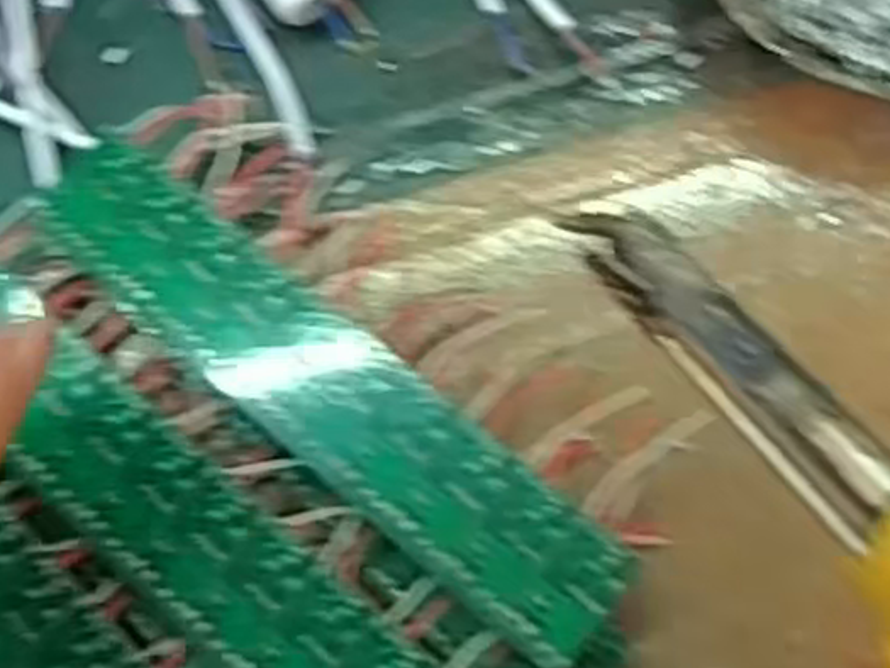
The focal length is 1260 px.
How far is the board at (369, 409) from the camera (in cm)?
35.6
